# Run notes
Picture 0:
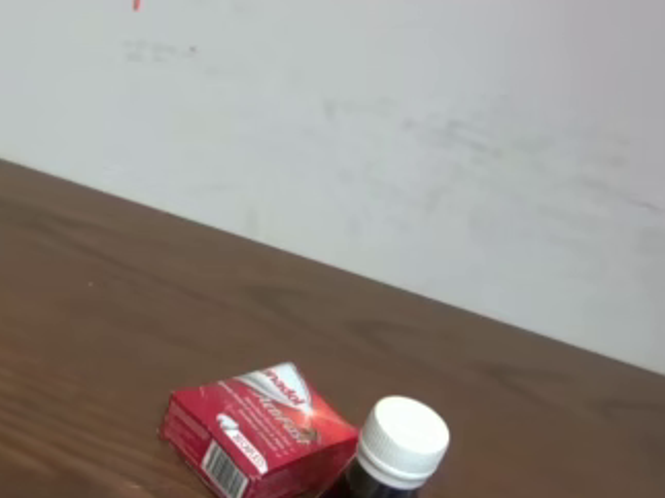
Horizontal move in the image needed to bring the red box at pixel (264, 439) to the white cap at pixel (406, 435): right.
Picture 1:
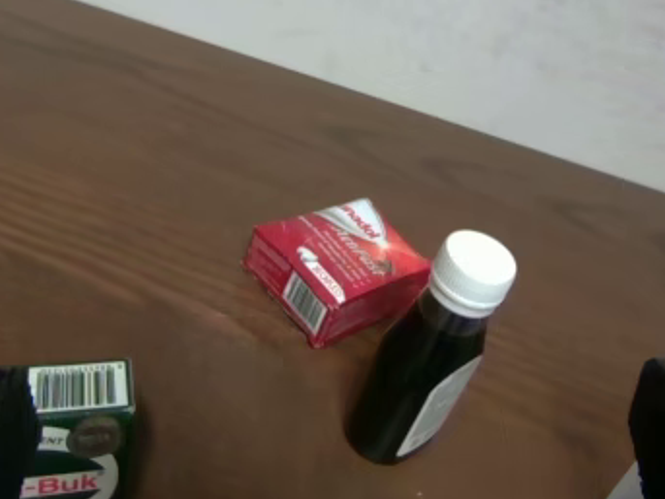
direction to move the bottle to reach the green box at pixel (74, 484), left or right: left
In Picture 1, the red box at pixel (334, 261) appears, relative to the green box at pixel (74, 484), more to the right.
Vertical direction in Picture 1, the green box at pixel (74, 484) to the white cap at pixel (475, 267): up.
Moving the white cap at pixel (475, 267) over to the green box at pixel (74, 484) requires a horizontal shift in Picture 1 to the left.
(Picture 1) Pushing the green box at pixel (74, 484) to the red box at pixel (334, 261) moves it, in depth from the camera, farther
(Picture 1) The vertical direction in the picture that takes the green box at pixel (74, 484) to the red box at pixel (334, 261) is up.
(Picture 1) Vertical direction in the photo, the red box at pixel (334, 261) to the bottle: down.
